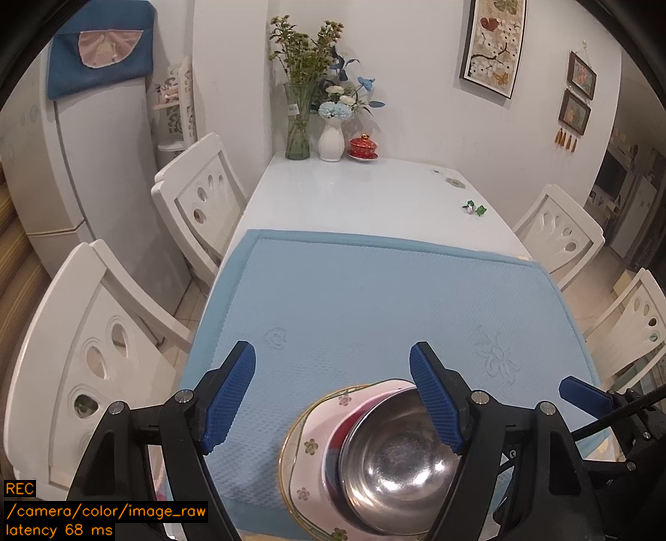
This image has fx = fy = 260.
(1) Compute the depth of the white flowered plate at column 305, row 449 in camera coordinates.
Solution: Depth: 7.7 inches.
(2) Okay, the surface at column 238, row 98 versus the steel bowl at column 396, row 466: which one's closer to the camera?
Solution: I'd say the steel bowl at column 396, row 466.
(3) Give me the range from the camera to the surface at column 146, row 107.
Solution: Roughly 24.4 inches.
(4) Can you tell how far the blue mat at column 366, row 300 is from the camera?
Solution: It's about 15.2 inches away.
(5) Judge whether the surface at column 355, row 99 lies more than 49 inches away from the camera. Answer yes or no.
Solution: No
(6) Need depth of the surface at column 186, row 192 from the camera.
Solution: 17.4 inches or so.
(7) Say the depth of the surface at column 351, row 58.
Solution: It's roughly 24.4 inches from the lens.
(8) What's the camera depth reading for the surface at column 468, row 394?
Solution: Close to 2.7 inches.
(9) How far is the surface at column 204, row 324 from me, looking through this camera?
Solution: The depth is 12.9 inches.
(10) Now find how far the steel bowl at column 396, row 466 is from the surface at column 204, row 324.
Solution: roughly 11.7 inches
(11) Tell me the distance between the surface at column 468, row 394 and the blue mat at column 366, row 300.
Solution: About 12.4 inches.
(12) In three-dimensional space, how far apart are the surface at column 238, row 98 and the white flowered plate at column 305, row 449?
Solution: About 32.5 inches, straight-line.
